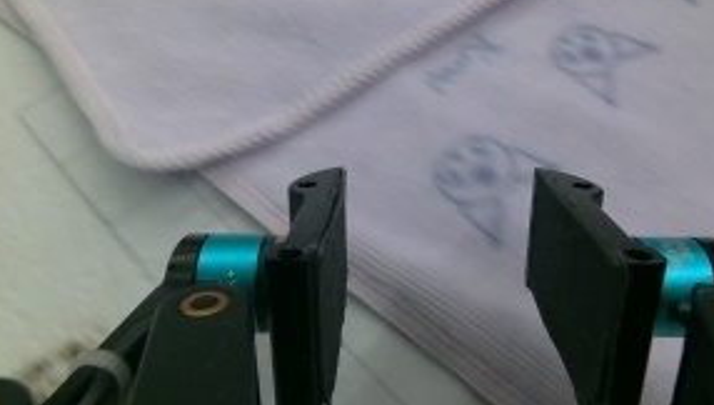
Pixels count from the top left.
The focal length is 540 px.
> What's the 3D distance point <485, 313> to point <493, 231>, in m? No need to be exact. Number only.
0.02
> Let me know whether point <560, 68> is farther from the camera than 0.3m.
no
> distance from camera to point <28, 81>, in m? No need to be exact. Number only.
0.16
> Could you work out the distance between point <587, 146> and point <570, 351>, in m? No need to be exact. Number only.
0.07
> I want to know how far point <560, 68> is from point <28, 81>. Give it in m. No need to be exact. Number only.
0.15
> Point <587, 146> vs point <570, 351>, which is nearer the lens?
point <570, 351>
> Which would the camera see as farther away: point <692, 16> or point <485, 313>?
point <692, 16>
